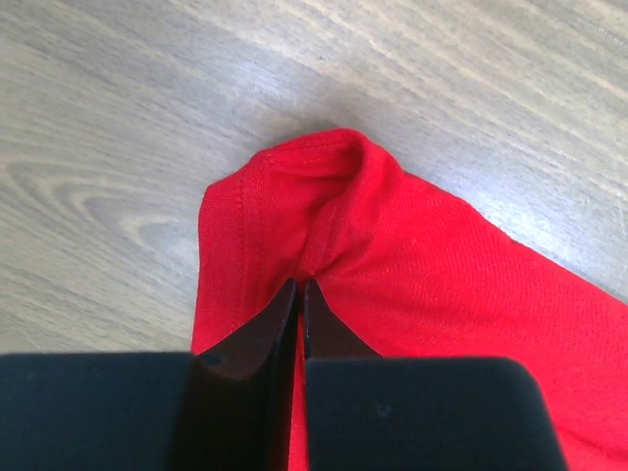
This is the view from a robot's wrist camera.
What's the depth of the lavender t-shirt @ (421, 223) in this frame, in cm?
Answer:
can't see any lavender t-shirt
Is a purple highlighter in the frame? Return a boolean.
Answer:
false
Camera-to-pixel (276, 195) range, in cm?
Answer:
roughly 14.0 cm
